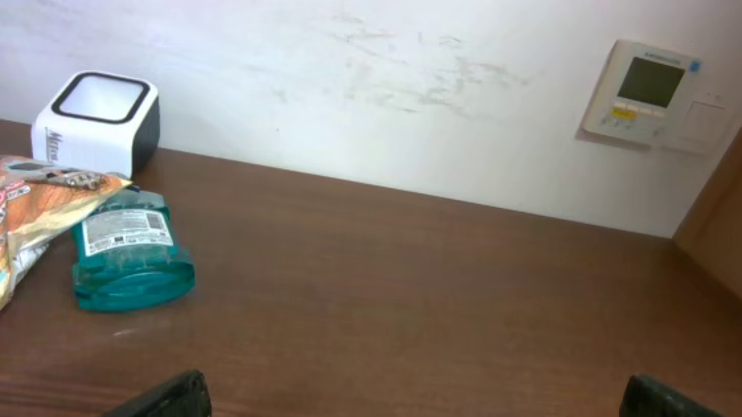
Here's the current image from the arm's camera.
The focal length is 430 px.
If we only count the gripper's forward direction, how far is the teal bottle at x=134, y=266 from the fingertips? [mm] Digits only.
199

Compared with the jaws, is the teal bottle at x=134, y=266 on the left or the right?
left

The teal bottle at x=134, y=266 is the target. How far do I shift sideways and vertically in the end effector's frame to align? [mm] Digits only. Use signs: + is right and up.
(-205, -77)

